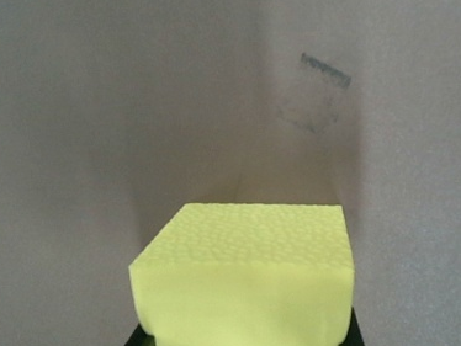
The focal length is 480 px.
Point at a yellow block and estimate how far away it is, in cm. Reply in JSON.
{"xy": [243, 287], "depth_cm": 12.7}
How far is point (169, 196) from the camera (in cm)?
18.4
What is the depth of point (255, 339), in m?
0.13
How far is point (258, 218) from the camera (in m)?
0.16
